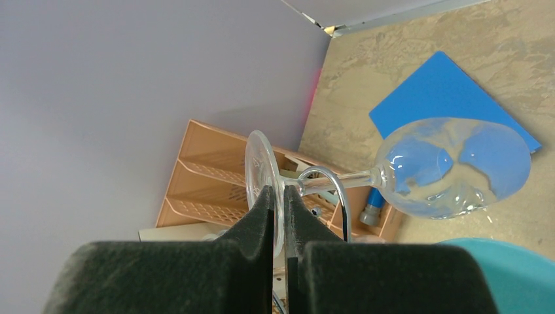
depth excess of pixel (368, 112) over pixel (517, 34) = 0.171 m
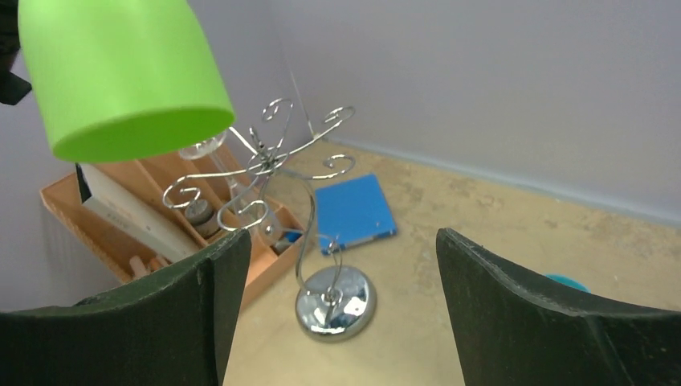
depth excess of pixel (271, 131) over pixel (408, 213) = 0.260 m
